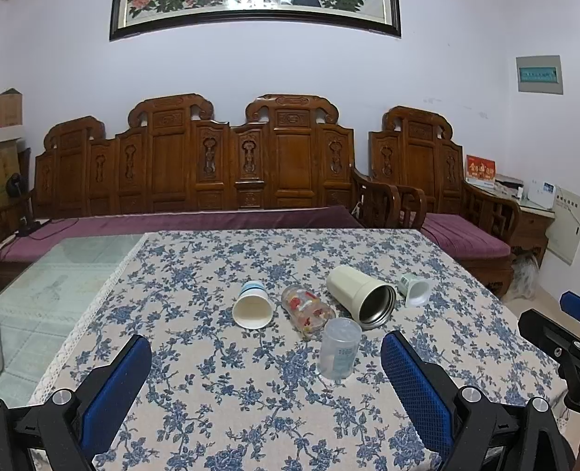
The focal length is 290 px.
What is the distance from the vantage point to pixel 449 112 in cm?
159.1

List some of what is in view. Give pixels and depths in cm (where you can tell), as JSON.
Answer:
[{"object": "small clear cup", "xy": [414, 289]}, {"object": "blue-flowered tablecloth", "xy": [268, 404], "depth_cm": 34.1}, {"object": "cream steel tumbler", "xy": [361, 293], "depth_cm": 48.3}, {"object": "translucent plastic cup", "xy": [341, 348], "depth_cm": 36.5}, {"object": "white paper cup", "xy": [252, 309], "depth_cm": 48.8}, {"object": "carved wooden sofa", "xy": [198, 171], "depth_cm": 151.4}]

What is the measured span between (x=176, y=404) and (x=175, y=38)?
178.7cm

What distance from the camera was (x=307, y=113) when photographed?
1.52 metres

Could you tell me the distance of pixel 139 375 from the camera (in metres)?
0.09

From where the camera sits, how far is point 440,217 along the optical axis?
5.000 ft

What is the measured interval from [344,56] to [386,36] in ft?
1.13

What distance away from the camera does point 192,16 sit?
49.28 inches

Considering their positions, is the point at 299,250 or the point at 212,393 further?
the point at 299,250

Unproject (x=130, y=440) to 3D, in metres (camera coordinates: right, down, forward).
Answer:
(-0.198, 0.260, 0.251)

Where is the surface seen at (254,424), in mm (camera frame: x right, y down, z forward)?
(-42, 243, 309)

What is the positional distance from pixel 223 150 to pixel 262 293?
120.6 cm

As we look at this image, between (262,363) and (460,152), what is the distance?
1880 mm

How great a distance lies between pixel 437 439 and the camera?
60 mm

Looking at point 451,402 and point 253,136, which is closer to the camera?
point 451,402

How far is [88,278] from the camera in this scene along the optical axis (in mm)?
614

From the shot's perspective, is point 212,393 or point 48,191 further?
point 48,191

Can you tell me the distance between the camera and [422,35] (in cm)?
141.1
